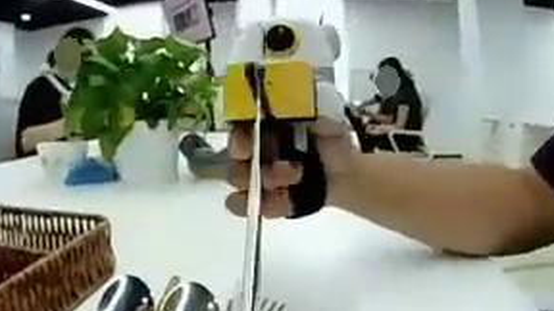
sensor-to-potted plant near (139, 89) distance: 0.72 meters
width of the potted plant near (139, 89) in scene: 0.24 meters
